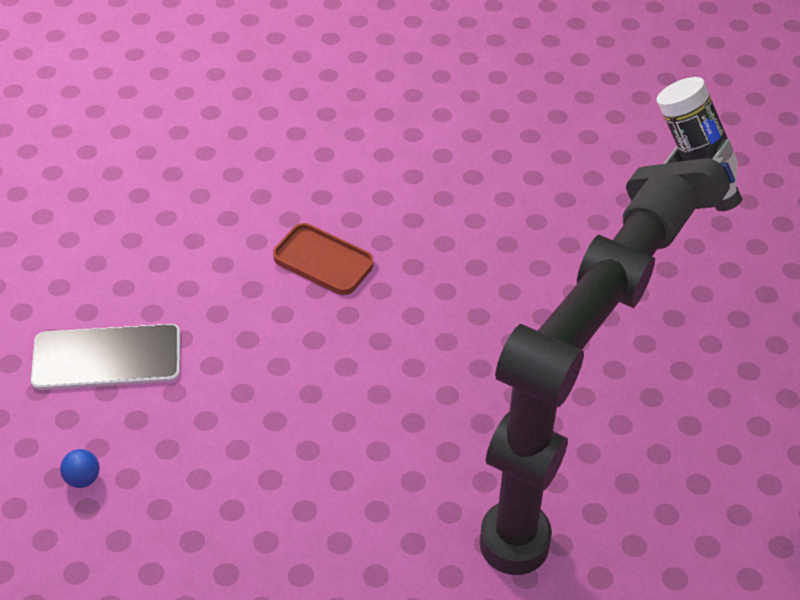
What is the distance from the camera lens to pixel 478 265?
67.28 inches

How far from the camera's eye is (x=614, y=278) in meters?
1.357

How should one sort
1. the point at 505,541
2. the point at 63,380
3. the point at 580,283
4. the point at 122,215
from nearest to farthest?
the point at 580,283, the point at 505,541, the point at 63,380, the point at 122,215

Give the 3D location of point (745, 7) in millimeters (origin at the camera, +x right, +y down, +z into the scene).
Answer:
(474, -402, 2017)

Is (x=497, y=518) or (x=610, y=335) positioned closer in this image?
(x=497, y=518)

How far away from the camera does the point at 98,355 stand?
1608 millimetres

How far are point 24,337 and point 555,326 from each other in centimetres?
66.4

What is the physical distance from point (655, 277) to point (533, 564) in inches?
16.61

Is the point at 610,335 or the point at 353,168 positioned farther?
the point at 353,168

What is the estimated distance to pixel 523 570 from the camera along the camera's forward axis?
1437 millimetres

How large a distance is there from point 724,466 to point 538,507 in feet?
0.829

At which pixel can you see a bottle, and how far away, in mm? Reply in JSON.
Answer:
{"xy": [697, 128], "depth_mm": 1493}

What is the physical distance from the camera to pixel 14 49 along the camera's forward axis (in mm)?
1947

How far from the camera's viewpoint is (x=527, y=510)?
138.1 centimetres

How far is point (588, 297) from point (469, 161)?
1.766 feet

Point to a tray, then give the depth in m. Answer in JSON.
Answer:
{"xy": [323, 258], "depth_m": 1.710}

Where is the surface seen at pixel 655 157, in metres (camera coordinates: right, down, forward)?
(0.318, -0.177, 1.827)

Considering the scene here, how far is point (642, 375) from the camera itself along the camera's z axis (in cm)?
160.8

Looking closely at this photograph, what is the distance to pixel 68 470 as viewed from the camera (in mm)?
1481
